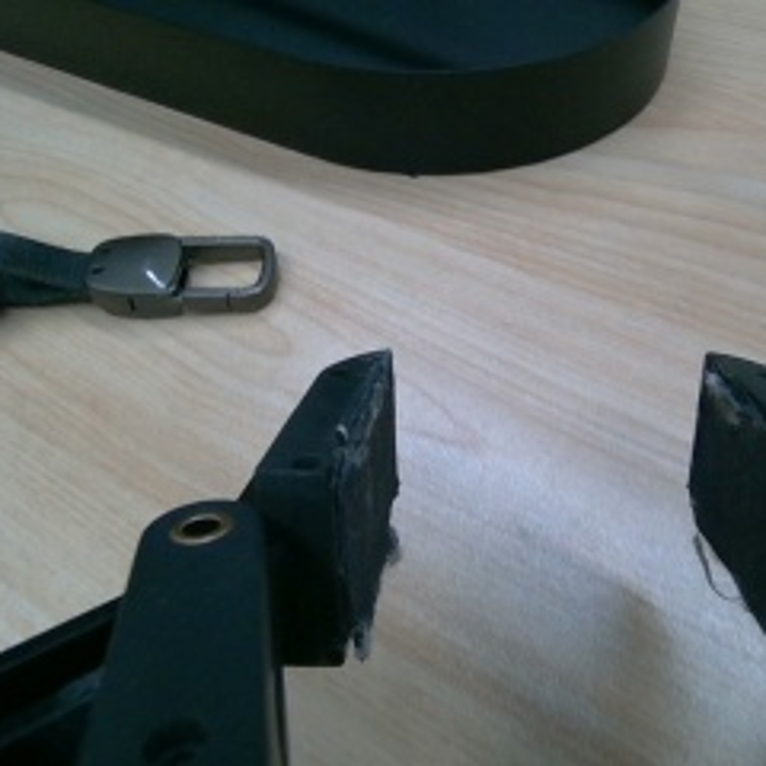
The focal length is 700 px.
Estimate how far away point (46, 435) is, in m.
0.141
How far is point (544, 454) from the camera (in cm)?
13.8
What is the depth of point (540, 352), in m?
0.154
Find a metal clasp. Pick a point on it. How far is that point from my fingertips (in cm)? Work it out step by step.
Where the fingertips would meet: at (545, 423), depth: about 11.2 cm
Metal clasp: at (142, 266), depth: about 15.7 cm
Ahead = object depth - fingertip depth = 15.7 - 11.2 = 4.5 cm
Right of the fingertips: about -8.8 cm
Down from the fingertips: about -3.3 cm
Total distance = sqrt(ahead^2 + right^2 + down^2) = sqrt(4.5^2 + (-8.8)^2 + (-3.3)^2) = 10.4 cm
